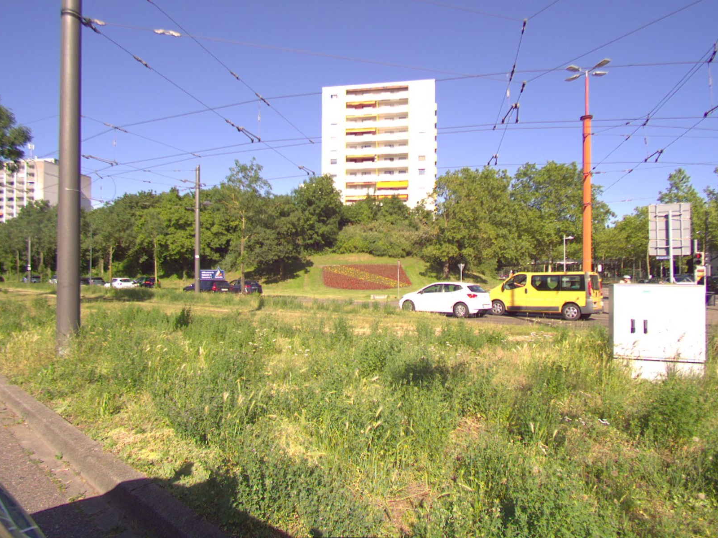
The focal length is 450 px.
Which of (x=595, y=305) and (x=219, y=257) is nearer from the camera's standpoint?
(x=595, y=305)

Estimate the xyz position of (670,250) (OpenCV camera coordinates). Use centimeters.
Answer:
(2022, -114, 2965)

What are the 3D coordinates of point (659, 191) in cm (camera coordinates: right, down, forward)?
(3737, -938, 5671)

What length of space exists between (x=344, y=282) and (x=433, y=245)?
44.2 ft

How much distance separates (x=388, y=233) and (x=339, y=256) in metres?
6.93

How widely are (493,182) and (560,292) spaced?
2335 inches

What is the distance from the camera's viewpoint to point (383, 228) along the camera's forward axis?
56692 mm

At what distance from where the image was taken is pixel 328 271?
49.4m

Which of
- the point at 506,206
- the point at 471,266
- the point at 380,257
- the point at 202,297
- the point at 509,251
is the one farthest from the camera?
the point at 506,206

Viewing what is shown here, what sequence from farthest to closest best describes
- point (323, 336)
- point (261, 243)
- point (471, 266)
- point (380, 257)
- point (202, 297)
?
1. point (471, 266)
2. point (380, 257)
3. point (261, 243)
4. point (202, 297)
5. point (323, 336)

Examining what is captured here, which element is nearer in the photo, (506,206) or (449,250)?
(449,250)

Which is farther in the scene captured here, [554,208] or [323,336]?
[554,208]

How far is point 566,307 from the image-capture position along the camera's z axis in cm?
1833

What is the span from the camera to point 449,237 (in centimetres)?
4438

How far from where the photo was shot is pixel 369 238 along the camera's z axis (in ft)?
176

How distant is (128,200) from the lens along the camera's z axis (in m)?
58.9

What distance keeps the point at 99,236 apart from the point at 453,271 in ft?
120

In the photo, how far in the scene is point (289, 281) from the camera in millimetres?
47149

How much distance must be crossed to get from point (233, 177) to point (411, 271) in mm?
28847

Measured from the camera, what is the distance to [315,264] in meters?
51.8

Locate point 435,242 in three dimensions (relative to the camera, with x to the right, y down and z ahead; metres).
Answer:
(7.87, -2.65, 46.30)

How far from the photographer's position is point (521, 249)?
7021 centimetres

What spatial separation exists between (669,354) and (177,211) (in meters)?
54.2
